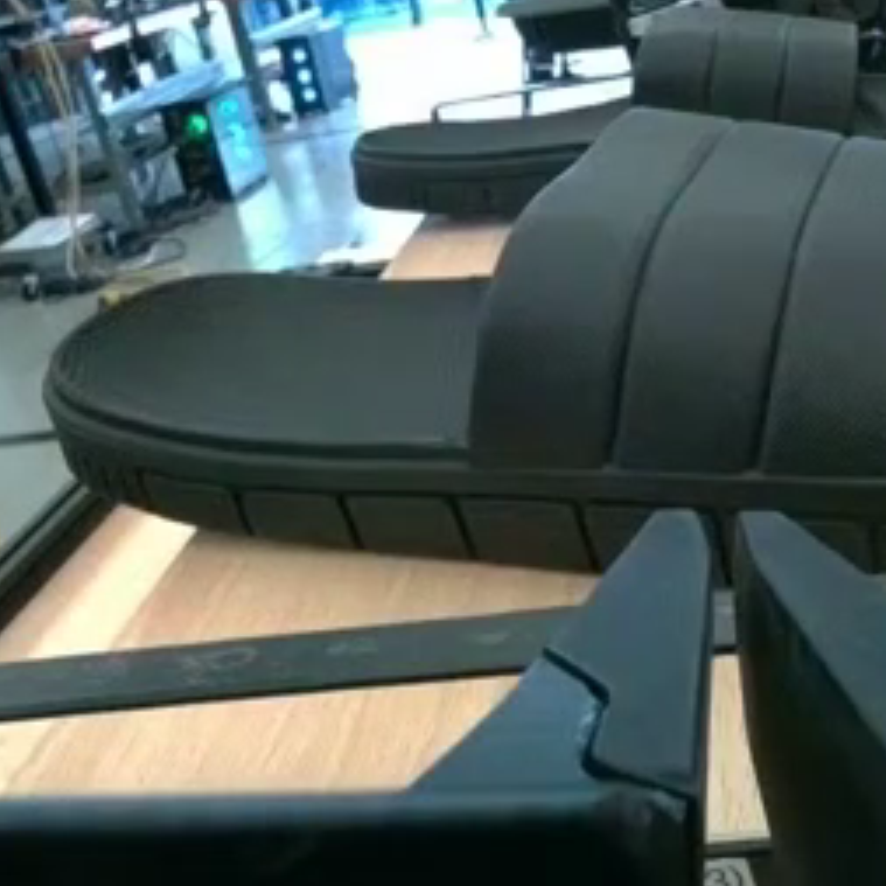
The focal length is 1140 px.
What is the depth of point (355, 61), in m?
4.963
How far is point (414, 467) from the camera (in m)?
0.208
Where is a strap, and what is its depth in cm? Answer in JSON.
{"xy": [754, 64], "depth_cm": 37.1}
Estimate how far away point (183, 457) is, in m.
0.231
